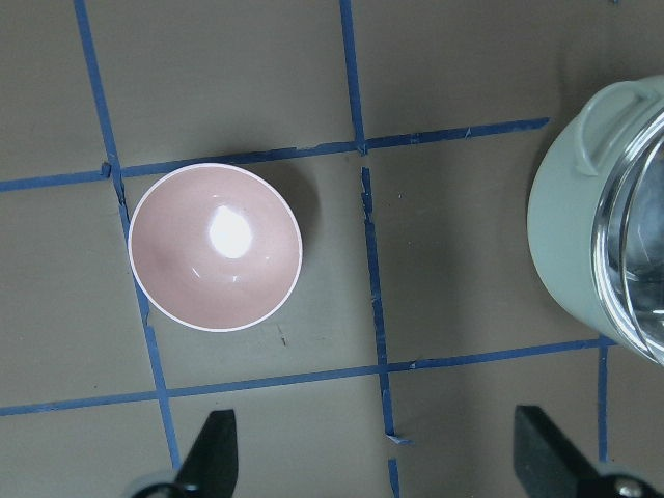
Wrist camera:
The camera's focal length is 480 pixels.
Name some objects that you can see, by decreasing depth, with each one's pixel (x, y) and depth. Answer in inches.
pink bowl: [213, 247], 18.6 in
light green pot: [577, 180], 15.1 in

